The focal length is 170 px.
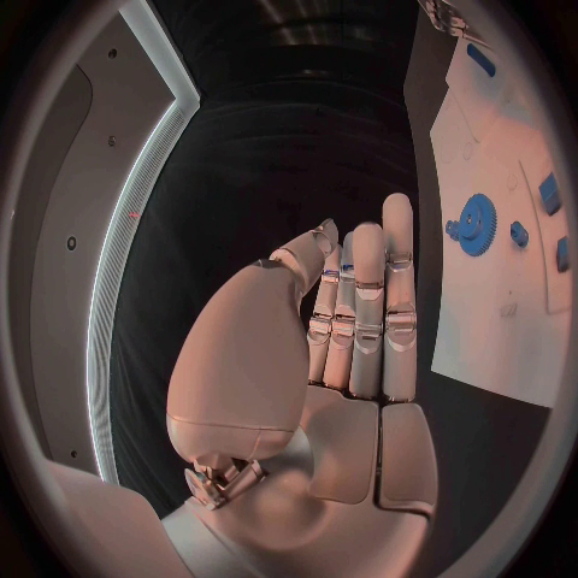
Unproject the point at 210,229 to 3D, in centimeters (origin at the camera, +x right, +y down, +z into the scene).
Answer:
(-36.9, -22.0, 67.3)

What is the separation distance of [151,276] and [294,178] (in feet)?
2.938

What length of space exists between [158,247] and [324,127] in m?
1.038

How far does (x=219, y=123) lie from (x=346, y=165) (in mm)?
883

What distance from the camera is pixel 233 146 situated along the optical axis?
73.0 cm

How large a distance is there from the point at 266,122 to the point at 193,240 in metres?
0.632

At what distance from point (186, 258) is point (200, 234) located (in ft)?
0.392

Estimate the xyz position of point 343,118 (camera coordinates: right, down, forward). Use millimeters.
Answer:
(255, -666, 606)

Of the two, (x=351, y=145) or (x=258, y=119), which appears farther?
(x=258, y=119)

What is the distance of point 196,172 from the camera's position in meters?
0.772

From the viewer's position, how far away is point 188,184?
0.775m

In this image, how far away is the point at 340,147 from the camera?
1.913 ft

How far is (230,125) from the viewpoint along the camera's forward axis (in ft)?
2.541

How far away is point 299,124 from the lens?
651 mm

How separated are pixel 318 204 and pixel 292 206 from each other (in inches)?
3.92

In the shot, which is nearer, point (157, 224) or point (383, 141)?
point (383, 141)

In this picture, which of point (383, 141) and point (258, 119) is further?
point (258, 119)

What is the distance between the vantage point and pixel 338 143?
0.587 metres

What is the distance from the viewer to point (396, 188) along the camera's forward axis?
0.508 metres

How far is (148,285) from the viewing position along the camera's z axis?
74.6cm

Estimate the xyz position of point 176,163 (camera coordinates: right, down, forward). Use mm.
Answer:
(-820, -724, 865)
